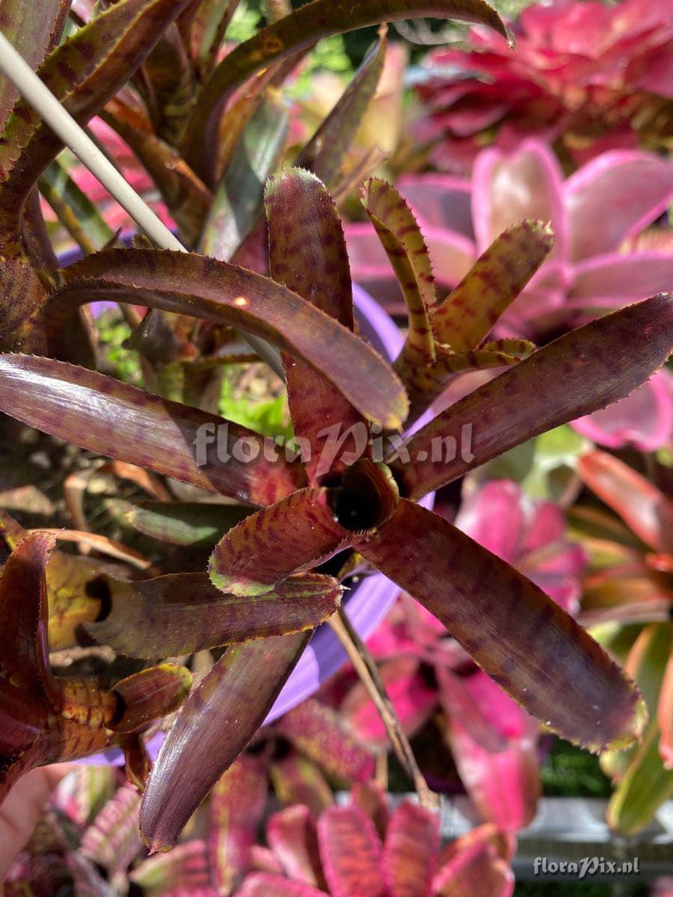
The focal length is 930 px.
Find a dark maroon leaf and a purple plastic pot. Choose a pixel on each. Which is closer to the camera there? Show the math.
Dark maroon leaf: pixel (233, 309), depth ≈ 26.9 cm
Purple plastic pot: pixel (366, 589), depth ≈ 39.7 cm
Comparison: 26.9 < 39.7
Closer to the camera: dark maroon leaf
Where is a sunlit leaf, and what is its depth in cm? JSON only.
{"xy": [324, 290], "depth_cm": 31.8}
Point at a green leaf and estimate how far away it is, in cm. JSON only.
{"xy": [246, 182], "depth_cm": 40.5}
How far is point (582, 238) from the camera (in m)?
0.601
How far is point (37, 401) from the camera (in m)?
0.299
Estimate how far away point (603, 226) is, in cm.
59.0
